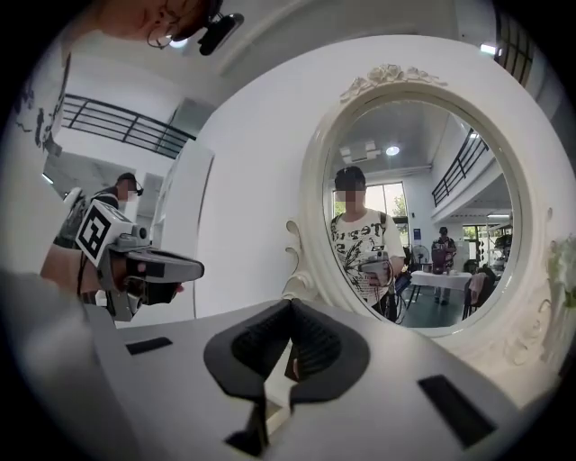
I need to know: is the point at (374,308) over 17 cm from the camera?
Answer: yep
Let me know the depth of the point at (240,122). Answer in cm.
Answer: around 80.4 cm
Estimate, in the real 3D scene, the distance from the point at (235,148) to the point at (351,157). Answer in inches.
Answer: around 30.0 in
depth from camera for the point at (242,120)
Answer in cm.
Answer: around 79.9 cm
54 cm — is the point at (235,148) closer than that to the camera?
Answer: nope
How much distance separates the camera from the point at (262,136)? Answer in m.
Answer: around 0.579 m
